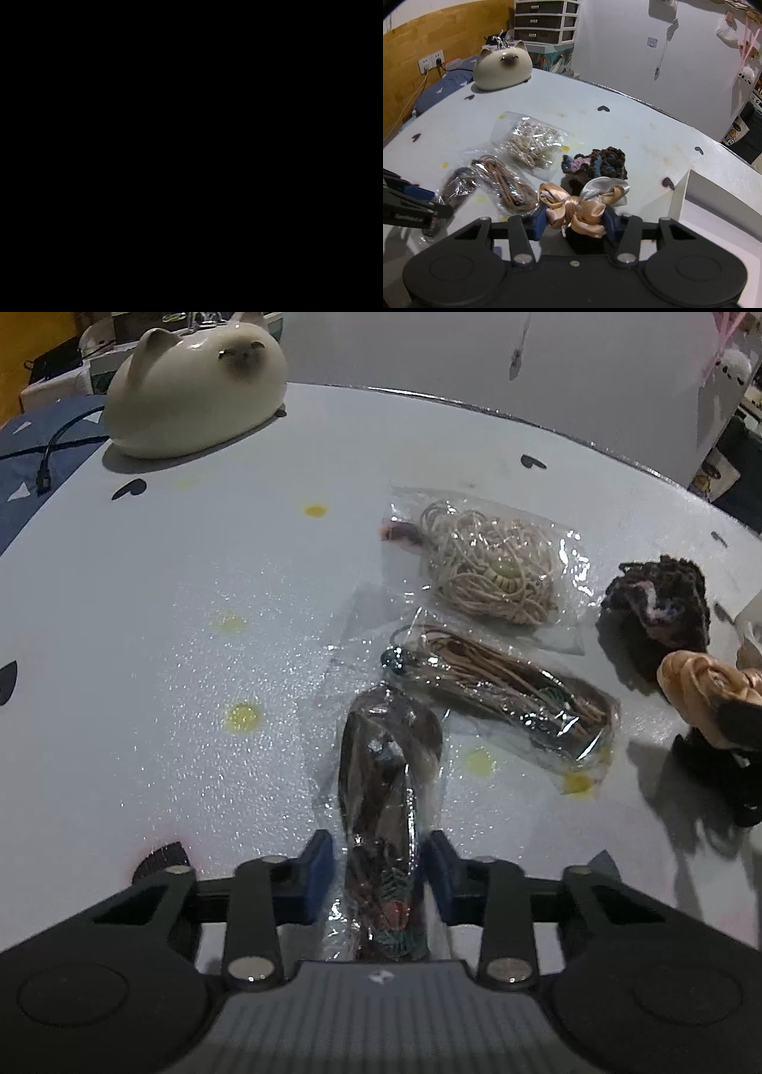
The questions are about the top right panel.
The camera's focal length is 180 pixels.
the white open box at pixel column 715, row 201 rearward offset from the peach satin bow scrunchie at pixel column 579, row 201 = 10.3 cm
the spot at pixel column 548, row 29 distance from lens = 74.7 cm
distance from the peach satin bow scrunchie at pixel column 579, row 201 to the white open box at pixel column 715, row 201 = 26.7 cm
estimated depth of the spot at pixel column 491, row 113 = 34.9 cm
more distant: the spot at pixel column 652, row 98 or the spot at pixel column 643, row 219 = the spot at pixel column 652, row 98
